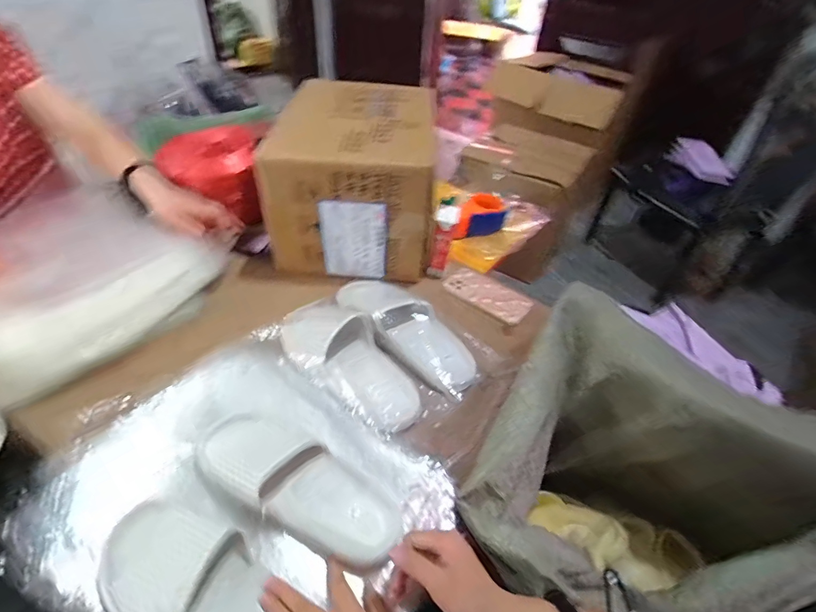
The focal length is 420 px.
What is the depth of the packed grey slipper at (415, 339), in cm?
70.1
